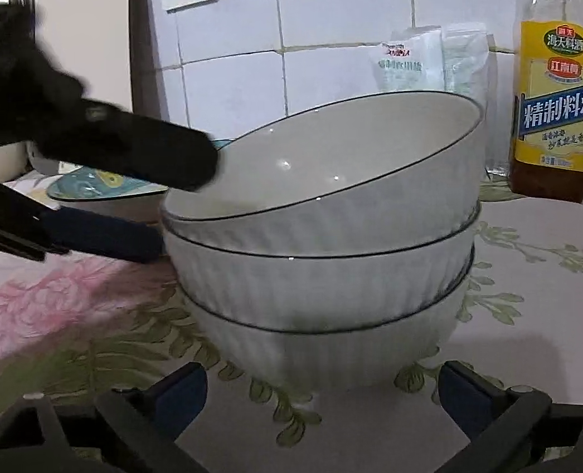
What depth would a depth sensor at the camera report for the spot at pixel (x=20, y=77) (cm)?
8.3

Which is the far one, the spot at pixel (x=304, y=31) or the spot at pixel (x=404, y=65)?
spot at pixel (x=304, y=31)

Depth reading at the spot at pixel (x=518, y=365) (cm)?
17.8

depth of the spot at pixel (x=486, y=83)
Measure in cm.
34.2

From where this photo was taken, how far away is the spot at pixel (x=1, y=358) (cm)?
21.9

